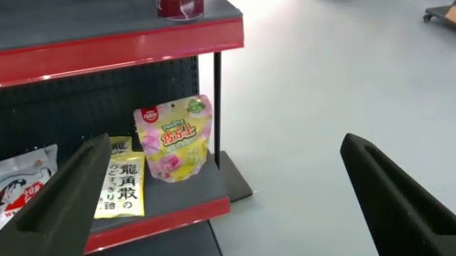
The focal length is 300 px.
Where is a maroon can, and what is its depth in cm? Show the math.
Location: (180, 3)
Opposite edges: (157, 5), (203, 5)
Apparent span = 203 - 157 = 46 px
Real span ≈ 6.1 cm
Depth = focal length × real span / apparent span = 300 × 6.1 / 46 = 39.8 cm
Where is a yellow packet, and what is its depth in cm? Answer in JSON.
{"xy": [120, 204], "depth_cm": 67.9}
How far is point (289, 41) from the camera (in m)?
2.359
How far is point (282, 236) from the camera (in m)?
1.231
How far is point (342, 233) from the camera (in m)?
1.250
